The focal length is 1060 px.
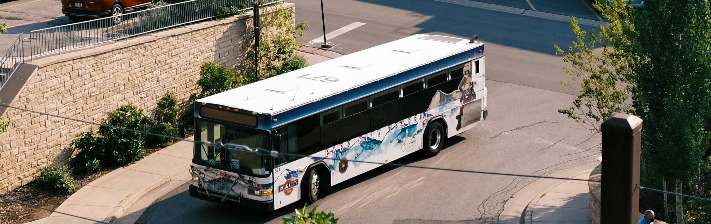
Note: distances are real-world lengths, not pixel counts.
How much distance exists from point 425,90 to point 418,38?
2274 millimetres

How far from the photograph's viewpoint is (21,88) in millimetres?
22940

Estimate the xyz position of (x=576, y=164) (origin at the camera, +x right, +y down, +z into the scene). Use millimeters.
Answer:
(5041, 1194, 24174)

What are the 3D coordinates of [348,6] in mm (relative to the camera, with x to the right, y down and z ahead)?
(-261, -3711, 37640)

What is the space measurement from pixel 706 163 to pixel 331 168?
7.72 meters

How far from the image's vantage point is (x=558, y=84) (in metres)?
30.1

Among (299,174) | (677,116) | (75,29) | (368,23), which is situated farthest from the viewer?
(368,23)

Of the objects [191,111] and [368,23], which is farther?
[368,23]

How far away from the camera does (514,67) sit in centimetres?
3139

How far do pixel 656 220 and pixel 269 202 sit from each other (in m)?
7.37

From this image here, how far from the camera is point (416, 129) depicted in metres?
24.5

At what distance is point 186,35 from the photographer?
90.7ft

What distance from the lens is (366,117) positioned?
23.0m

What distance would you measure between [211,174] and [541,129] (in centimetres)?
926

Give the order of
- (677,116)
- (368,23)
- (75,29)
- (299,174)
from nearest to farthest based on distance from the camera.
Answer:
(677,116), (299,174), (75,29), (368,23)

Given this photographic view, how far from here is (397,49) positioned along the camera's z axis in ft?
83.5

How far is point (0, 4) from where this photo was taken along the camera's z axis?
111 feet

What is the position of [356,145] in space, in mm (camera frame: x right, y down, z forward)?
(22, 728, 22860)

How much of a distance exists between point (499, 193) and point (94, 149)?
9.32 metres

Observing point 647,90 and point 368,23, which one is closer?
point 647,90

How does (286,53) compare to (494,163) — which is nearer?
(494,163)

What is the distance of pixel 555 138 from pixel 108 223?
1118 centimetres

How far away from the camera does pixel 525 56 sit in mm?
32460
